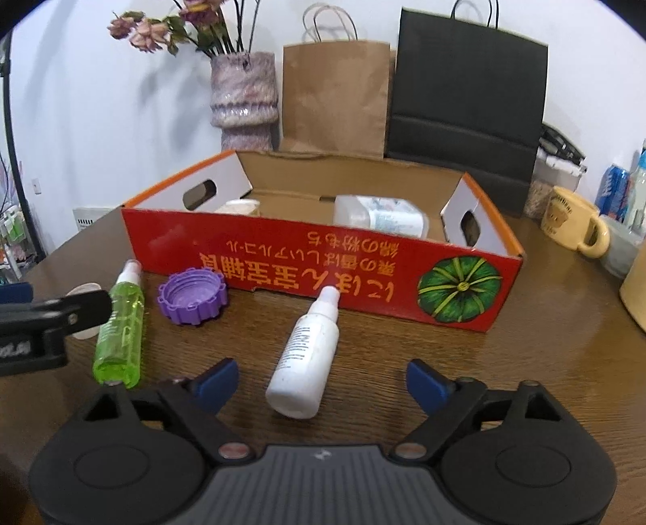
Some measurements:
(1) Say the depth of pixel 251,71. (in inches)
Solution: 16.1 inches.
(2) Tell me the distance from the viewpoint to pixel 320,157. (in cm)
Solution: 37.5 centimetres.
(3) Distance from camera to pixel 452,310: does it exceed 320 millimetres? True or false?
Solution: False.
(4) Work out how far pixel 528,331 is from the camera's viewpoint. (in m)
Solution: 0.213 metres.
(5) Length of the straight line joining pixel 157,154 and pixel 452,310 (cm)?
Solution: 82.3 centimetres.
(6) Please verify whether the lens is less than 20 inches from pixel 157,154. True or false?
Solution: False.
